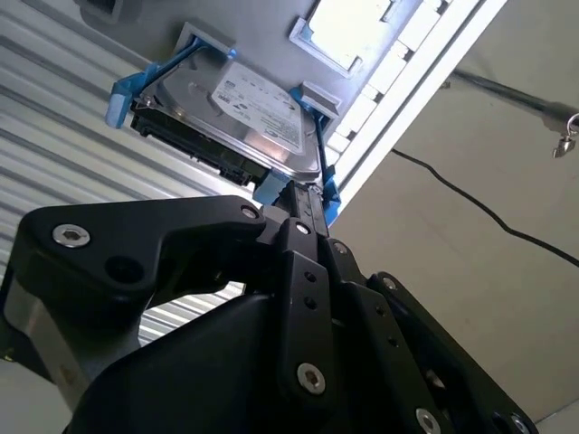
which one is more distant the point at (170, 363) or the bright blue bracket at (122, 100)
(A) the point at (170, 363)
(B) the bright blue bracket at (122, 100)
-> B
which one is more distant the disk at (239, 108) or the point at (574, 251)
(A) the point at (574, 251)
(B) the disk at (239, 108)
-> A
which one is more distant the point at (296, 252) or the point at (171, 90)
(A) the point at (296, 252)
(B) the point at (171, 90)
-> B
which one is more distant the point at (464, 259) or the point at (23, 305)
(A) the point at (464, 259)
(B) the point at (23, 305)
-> A
